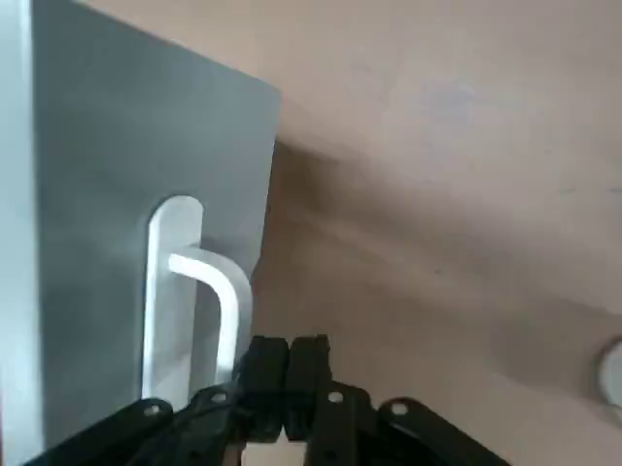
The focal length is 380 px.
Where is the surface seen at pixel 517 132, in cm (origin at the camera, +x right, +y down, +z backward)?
(17.6, -9.1, -32.3)

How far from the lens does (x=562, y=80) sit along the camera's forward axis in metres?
0.306

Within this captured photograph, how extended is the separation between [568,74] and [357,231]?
222mm

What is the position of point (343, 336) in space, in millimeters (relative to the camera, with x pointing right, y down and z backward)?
(32, 109, -413)

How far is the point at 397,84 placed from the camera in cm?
34.4

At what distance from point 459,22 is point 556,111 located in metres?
0.111

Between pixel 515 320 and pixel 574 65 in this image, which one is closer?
pixel 574 65

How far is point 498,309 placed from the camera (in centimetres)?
35.9

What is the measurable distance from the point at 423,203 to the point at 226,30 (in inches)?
10.38

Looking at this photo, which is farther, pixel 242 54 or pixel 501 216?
pixel 242 54

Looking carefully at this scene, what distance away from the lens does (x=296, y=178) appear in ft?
1.283

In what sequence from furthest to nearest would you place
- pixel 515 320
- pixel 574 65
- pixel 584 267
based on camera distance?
pixel 515 320 → pixel 584 267 → pixel 574 65

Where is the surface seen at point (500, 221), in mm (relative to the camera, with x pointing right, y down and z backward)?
(170, -14, -342)

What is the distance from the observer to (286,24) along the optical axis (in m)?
0.362

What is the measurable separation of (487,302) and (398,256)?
0.094 m

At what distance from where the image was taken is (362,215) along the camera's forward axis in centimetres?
37.9

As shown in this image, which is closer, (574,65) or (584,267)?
(574,65)

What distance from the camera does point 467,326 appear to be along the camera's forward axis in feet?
1.217

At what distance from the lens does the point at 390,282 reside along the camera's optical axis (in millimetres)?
385

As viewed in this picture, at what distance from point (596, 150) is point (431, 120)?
0.444 ft

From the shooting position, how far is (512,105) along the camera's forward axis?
0.320 meters

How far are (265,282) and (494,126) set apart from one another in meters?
0.278

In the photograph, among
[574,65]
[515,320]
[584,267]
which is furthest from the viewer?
[515,320]
